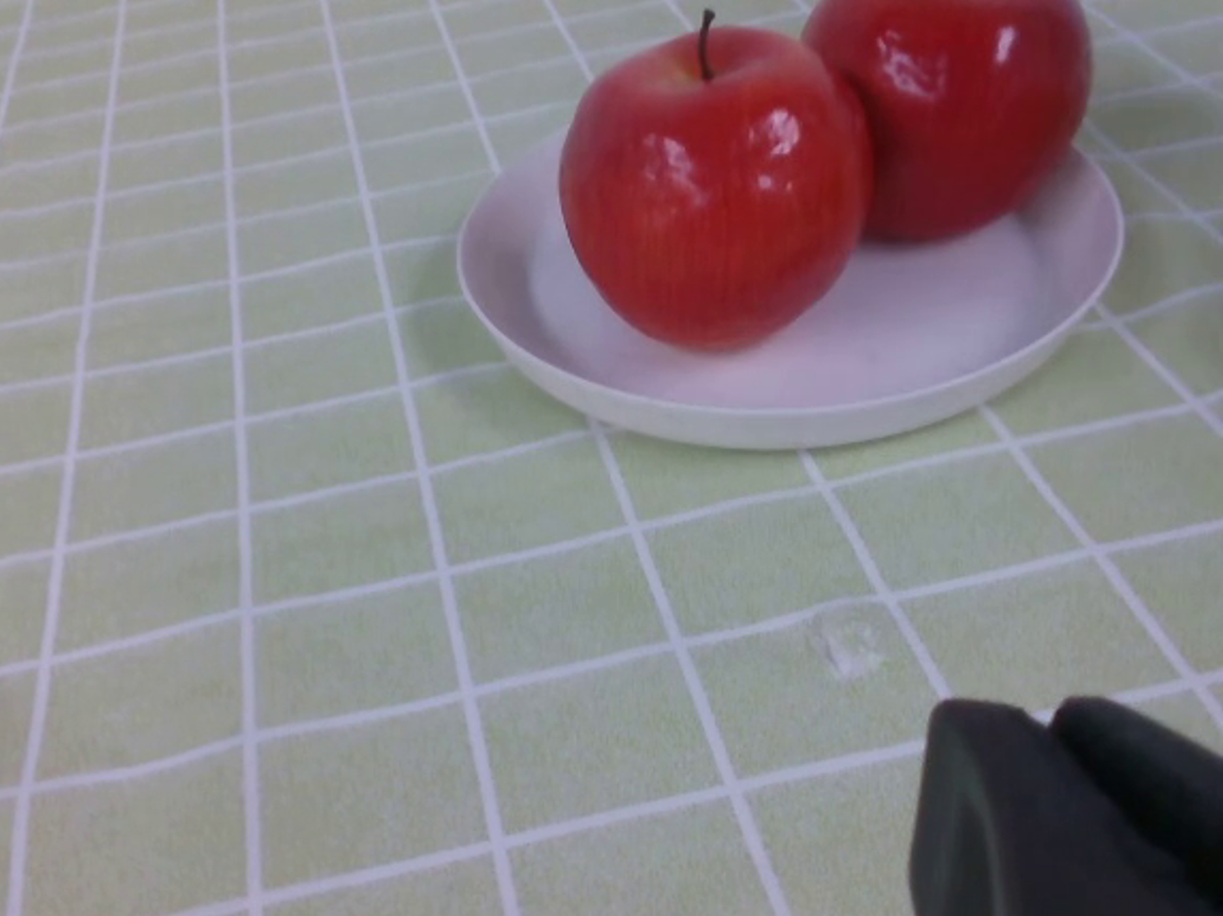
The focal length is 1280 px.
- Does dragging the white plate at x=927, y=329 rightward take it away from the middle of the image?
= yes
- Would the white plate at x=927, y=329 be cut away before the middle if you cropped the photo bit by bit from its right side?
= yes
